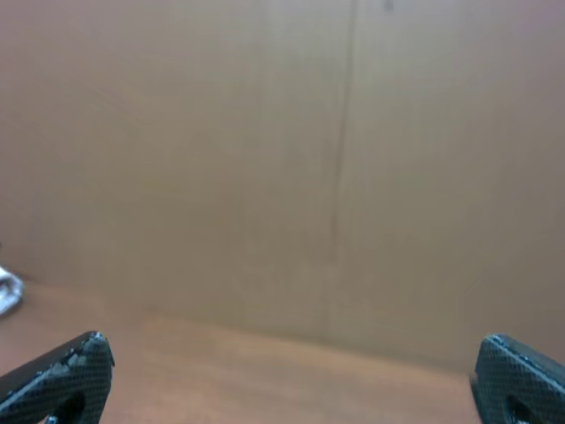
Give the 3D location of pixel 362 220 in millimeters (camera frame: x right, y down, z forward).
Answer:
(126, 13, 612)

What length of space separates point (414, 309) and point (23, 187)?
2.543ft

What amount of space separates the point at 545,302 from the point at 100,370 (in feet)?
2.092

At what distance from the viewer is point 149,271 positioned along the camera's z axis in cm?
73.9

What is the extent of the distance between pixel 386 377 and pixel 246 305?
0.260m

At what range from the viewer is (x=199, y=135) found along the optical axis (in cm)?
65.8

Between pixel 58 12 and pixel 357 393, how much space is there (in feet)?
2.591

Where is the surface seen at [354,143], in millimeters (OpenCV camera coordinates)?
(110, -104, 592)

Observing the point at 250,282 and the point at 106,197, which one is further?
the point at 106,197

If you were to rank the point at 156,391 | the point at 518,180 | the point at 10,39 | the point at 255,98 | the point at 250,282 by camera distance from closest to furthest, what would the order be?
1. the point at 156,391
2. the point at 518,180
3. the point at 255,98
4. the point at 250,282
5. the point at 10,39

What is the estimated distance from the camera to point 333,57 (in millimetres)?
574

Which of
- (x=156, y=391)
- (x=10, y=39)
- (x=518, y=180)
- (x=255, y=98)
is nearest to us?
(x=156, y=391)

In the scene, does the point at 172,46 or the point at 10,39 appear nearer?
the point at 172,46

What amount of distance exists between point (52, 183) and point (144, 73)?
0.296 metres

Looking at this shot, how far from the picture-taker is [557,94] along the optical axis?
505 millimetres

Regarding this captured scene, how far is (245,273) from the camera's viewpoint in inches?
26.86

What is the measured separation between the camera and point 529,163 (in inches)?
20.89

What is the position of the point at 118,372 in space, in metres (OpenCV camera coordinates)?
(-0.221, 0.218, 0.535)

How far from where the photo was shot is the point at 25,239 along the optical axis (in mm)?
816

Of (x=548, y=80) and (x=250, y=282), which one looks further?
(x=250, y=282)

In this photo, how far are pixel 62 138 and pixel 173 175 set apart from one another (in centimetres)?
24.1

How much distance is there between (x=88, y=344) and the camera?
0.086 m

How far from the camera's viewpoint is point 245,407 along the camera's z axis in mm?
484
